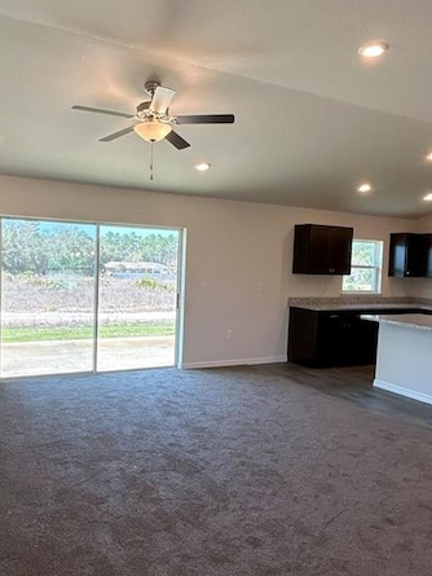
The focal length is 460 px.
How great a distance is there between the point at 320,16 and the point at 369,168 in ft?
11.2

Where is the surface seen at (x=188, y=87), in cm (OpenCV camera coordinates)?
(-23, -154, 352)

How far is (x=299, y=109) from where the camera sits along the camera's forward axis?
4.17 meters

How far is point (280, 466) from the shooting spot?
11.3 feet

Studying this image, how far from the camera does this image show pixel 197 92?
3632mm

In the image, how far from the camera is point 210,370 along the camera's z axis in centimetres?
643

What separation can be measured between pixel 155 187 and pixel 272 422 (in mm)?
3293

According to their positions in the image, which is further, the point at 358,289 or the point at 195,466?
the point at 358,289

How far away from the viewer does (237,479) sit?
126 inches

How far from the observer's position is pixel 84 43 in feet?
9.47

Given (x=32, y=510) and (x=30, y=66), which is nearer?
(x=32, y=510)

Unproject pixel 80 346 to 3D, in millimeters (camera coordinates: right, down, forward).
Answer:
(-1799, 767, 5852)

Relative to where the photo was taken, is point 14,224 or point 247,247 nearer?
point 14,224

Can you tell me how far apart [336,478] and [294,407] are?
1.64 metres

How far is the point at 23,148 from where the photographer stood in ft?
14.5

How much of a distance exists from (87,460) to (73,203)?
3.34 metres

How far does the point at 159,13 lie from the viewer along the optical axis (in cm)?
258

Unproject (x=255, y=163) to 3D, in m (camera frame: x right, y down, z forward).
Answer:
(0.42, -1.42, 5.31)

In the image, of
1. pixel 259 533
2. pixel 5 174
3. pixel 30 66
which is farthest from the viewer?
pixel 5 174

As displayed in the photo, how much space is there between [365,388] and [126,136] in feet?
13.5

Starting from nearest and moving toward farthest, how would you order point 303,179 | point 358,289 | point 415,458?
point 415,458 → point 303,179 → point 358,289

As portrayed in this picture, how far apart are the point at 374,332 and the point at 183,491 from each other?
5.22 m

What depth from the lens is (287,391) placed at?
18.3 ft
